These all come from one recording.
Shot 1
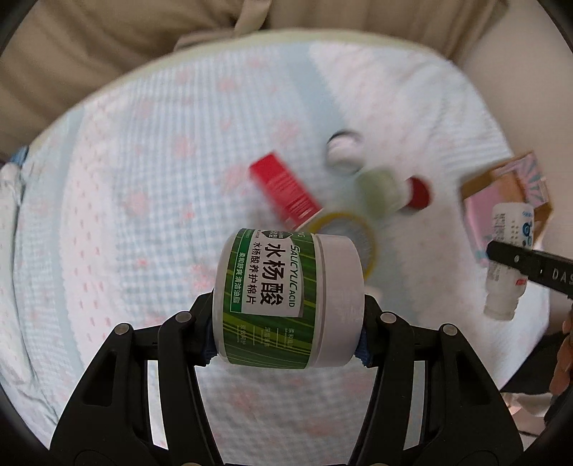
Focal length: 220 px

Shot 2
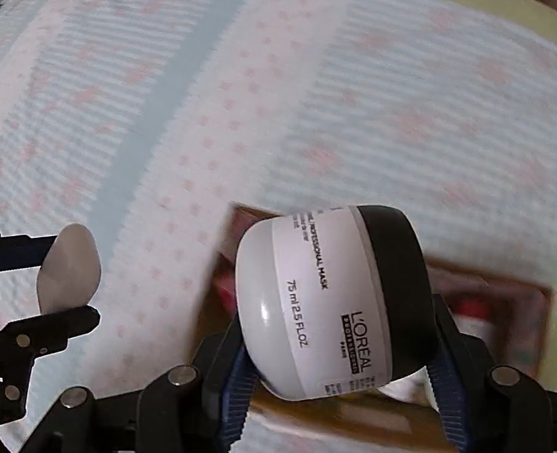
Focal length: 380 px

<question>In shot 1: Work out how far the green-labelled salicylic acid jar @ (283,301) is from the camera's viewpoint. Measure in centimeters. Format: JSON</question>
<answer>{"estimate_cm": 7.4}</answer>
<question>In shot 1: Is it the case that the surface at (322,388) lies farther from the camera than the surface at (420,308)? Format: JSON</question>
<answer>{"estimate": false}</answer>
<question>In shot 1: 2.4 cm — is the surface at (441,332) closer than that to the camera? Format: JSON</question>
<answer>{"estimate": false}</answer>
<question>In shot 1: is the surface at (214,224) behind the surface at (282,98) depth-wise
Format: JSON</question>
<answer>{"estimate": false}</answer>
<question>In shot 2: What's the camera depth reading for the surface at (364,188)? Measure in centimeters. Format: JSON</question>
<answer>{"estimate_cm": 42.2}</answer>
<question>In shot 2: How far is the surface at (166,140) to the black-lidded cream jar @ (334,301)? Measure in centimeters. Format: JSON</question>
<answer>{"estimate_cm": 47.2}</answer>
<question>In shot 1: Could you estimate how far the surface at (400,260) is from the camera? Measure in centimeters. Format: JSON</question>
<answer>{"estimate_cm": 30.7}</answer>
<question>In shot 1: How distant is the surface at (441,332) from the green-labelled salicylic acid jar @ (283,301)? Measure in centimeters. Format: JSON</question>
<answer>{"estimate_cm": 6.4}</answer>
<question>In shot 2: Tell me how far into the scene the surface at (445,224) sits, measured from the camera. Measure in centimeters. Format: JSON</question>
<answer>{"estimate_cm": 39.0}</answer>
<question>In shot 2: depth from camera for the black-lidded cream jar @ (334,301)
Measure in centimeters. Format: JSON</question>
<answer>{"estimate_cm": 7.9}</answer>
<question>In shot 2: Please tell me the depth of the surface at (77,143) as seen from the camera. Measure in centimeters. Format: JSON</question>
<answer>{"estimate_cm": 53.5}</answer>
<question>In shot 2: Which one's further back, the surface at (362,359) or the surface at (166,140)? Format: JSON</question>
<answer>{"estimate": "surface at (166,140)"}</answer>
